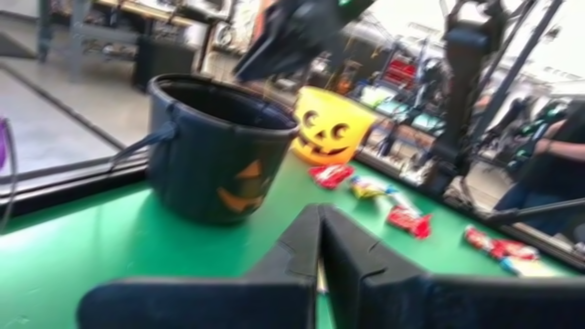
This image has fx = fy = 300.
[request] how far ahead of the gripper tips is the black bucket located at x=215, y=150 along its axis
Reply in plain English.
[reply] 6.7 inches from the fingertips.
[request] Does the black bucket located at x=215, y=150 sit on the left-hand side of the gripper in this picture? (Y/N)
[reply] Y
